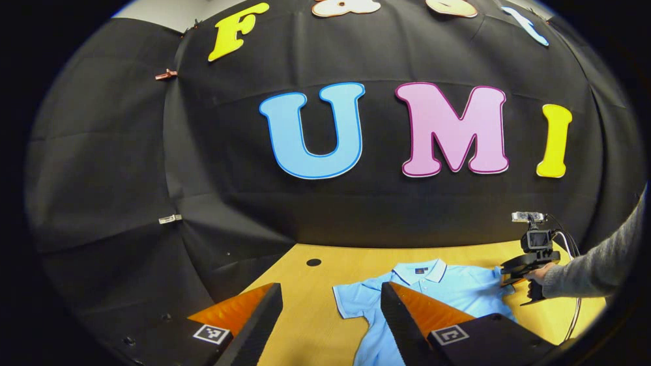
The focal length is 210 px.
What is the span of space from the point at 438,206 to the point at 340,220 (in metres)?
0.339

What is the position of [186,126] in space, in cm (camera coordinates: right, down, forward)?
(-56.6, -26.6, 68.3)

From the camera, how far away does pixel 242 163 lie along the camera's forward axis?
0.712 metres

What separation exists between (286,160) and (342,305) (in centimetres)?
52.2

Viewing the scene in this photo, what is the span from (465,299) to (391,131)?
577 mm

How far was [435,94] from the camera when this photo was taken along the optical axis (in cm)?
50.5

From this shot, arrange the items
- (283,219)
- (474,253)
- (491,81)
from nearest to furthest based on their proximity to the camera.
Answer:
(491,81)
(474,253)
(283,219)

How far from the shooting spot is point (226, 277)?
740mm

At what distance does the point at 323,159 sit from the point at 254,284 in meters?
0.509

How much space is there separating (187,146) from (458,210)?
1.025m

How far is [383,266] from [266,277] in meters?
0.390

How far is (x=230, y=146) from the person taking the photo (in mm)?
701

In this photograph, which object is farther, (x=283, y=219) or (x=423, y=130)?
(x=283, y=219)

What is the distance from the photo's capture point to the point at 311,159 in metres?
0.650

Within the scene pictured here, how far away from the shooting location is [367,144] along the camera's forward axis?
60.0cm

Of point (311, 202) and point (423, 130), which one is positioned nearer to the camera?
point (423, 130)

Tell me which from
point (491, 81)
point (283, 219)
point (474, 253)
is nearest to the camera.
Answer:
point (491, 81)

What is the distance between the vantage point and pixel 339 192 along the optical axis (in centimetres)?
67.3

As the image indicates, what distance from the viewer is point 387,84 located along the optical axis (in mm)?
537

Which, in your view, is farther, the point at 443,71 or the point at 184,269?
the point at 184,269

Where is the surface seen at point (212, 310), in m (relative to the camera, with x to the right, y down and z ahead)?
(-0.071, 0.088, 0.091)

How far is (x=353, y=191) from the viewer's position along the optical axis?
0.659 m

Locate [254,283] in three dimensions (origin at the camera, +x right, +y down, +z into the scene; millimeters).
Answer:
(-234, 367, 577)
